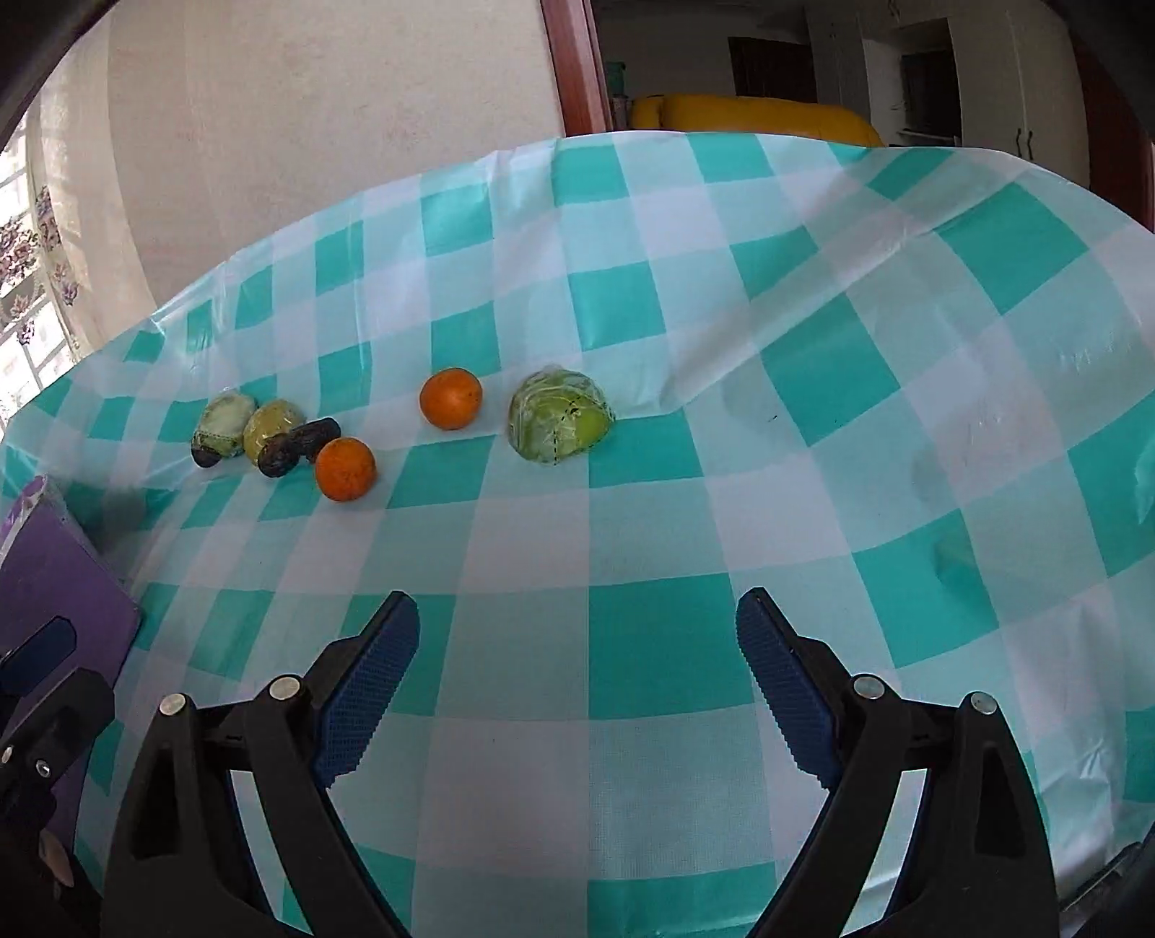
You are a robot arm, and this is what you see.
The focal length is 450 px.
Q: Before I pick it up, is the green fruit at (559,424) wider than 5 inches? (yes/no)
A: No
